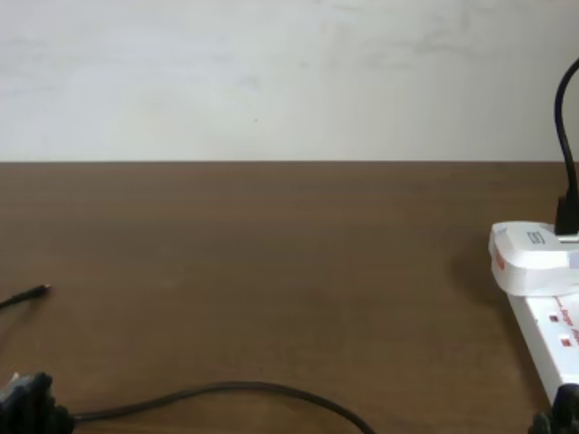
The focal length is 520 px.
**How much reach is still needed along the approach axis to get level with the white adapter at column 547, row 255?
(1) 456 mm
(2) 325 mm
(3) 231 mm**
(3) 231 mm

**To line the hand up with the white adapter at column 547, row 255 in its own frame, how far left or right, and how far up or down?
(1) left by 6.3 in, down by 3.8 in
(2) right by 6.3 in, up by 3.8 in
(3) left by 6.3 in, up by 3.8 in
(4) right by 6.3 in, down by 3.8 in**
(4) right by 6.3 in, down by 3.8 in

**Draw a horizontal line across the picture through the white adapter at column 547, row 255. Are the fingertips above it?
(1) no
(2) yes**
(1) no

